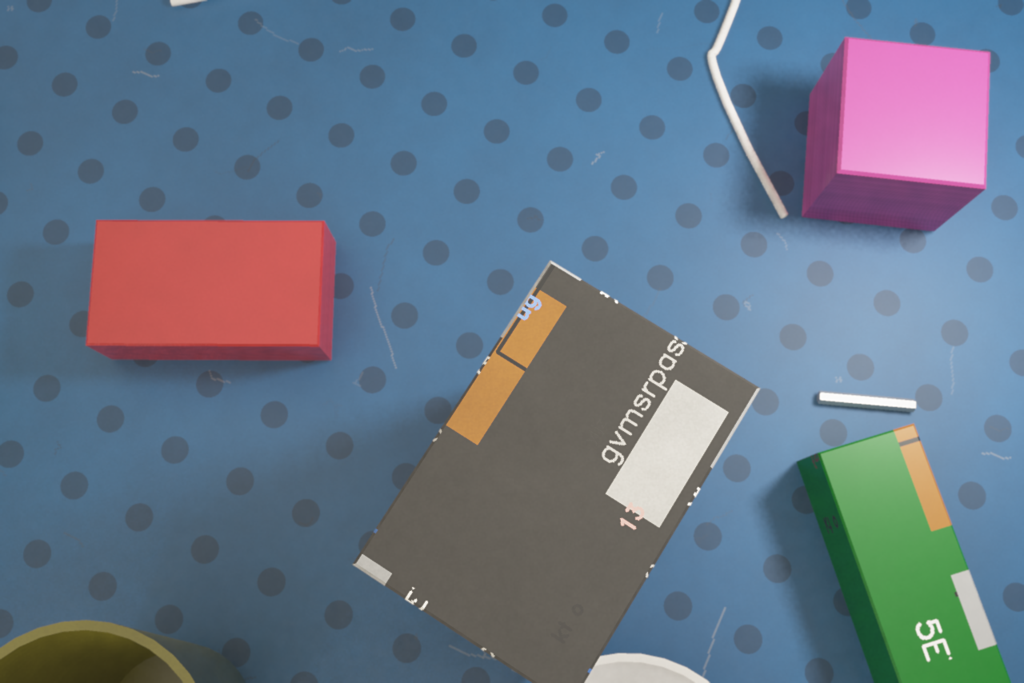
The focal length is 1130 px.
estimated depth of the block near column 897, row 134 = 43 cm
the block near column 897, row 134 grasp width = 7 cm
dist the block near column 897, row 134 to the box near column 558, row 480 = 23 cm
